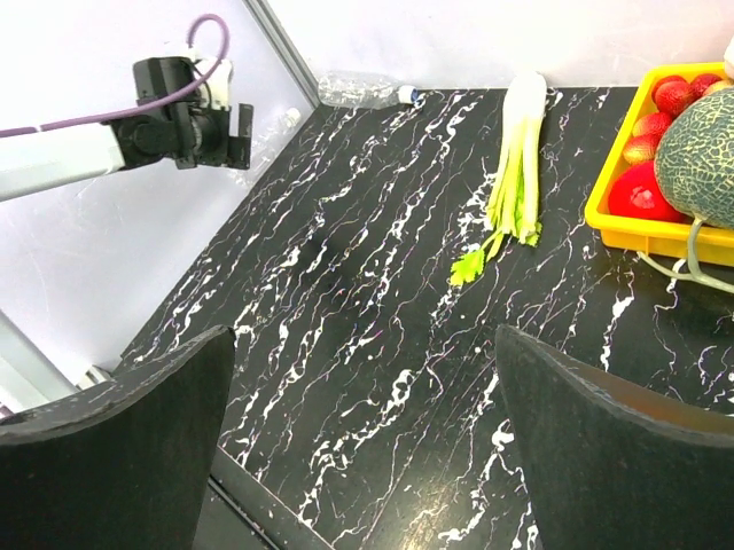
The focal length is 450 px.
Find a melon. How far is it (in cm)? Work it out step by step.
Position in the image: (694, 157)
Endpoints: (694, 103), (694, 217)
Apparent span = 217 - 103 = 114 px
Actual span: about 9.3 cm
Distance = focal length * actual span / apparent span = 450 * 9.3 / 114 = 36.7 cm
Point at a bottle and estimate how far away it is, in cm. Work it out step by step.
Position in the image: (352, 91)
Endpoints: (367, 107), (368, 73)
Apparent span = sqrt((368 - 367)^2 + (107 - 73)^2) = 34 px
Actual span: about 6.5 cm
Distance = focal length * actual span / apparent span = 450 * 6.5 / 34 = 86.0 cm
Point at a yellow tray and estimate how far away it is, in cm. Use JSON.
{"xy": [650, 237], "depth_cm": 45.0}
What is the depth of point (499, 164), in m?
0.621
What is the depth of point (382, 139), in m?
0.818
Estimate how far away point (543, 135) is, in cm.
64.8
